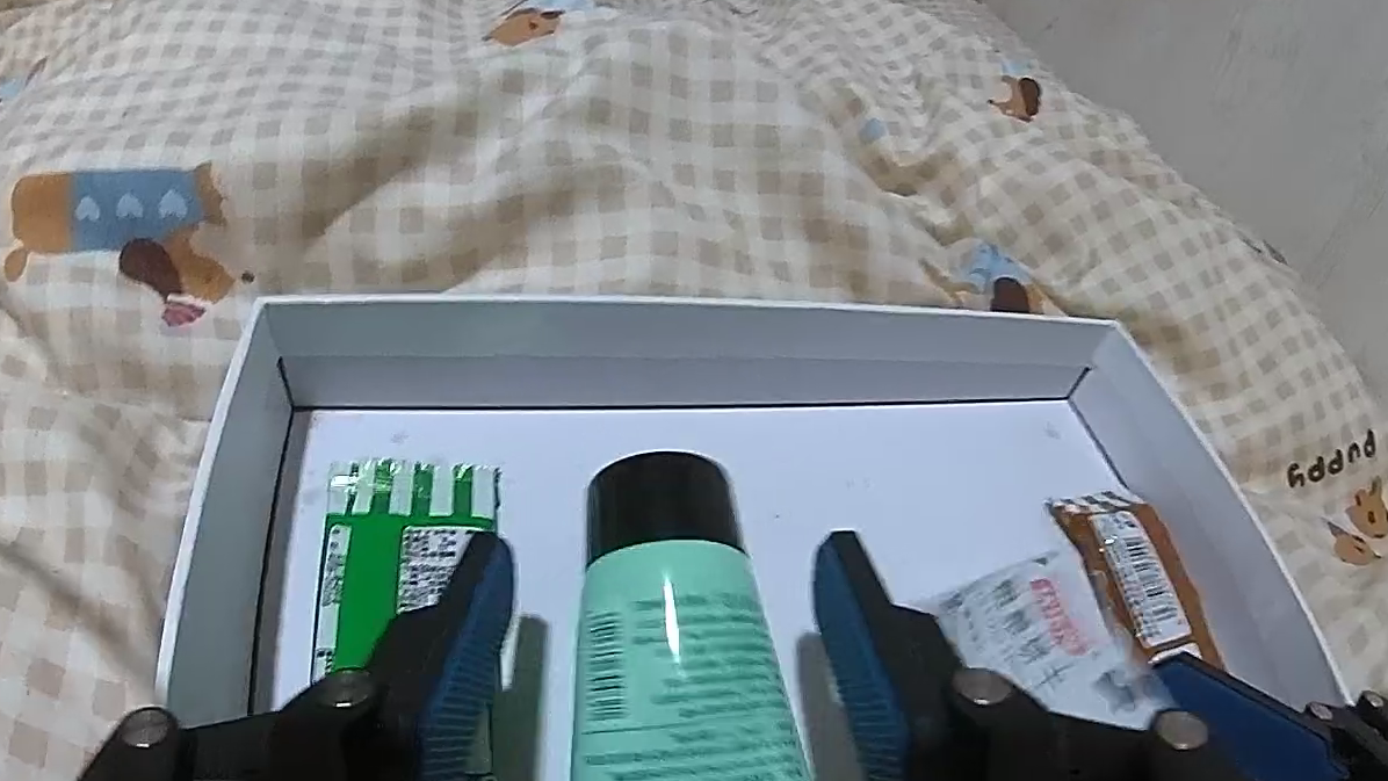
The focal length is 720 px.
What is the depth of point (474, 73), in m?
0.191
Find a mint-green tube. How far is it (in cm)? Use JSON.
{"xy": [663, 749], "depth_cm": 9.8}
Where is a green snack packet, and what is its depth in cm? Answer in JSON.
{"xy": [398, 523], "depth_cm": 14.9}
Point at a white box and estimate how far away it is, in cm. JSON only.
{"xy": [926, 429], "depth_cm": 20.6}
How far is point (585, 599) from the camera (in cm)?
12.7
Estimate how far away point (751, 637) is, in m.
0.116
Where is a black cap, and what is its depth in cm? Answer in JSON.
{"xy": [650, 498], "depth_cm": 13.5}
